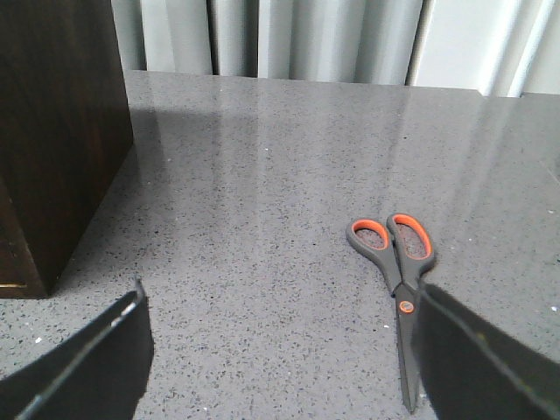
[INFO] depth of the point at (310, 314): 331mm.
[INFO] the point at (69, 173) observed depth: 355mm.
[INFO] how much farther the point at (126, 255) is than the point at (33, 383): 299mm.
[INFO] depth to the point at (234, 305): 334mm.
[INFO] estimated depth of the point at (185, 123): 579mm.
